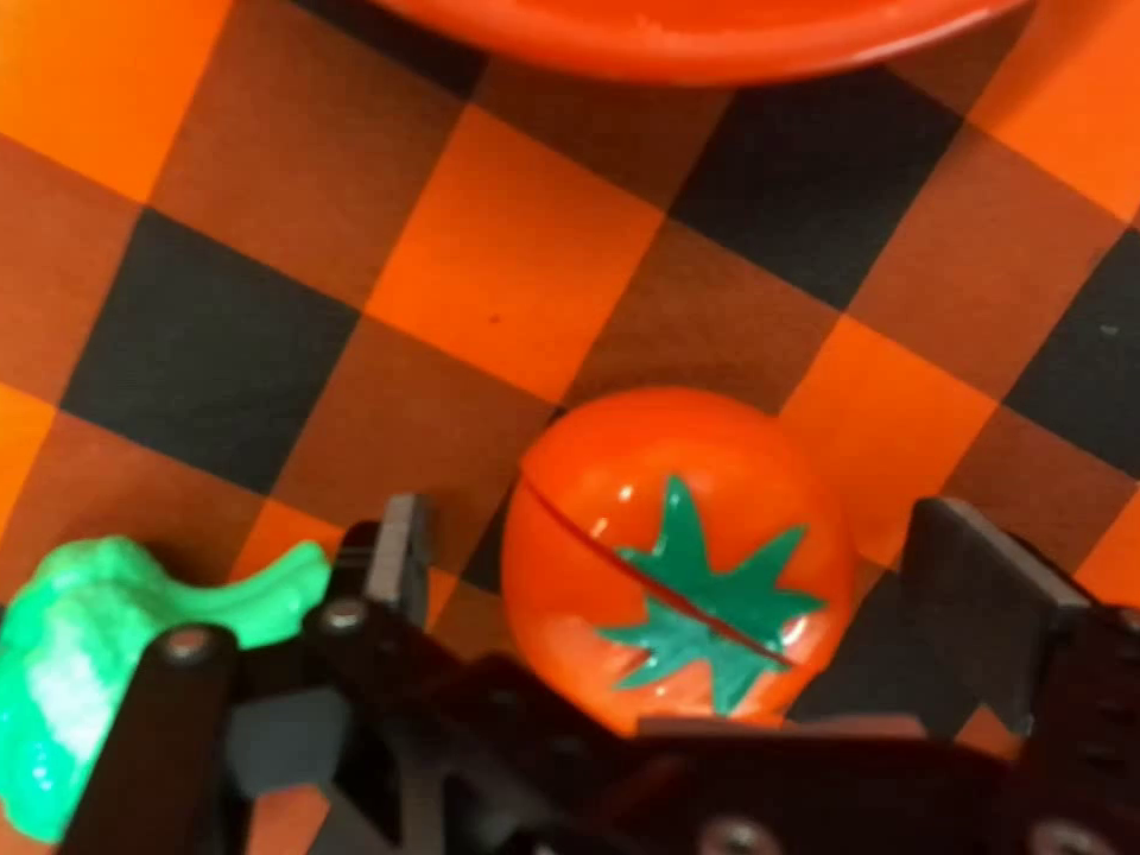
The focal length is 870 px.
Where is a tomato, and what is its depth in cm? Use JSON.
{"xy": [679, 556], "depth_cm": 14.4}
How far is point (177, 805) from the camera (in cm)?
8.4
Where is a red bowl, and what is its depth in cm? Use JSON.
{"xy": [684, 43], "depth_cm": 10.1}
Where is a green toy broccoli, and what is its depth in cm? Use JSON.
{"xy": [99, 601], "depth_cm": 14.7}
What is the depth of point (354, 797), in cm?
11.4
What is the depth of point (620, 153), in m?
0.160
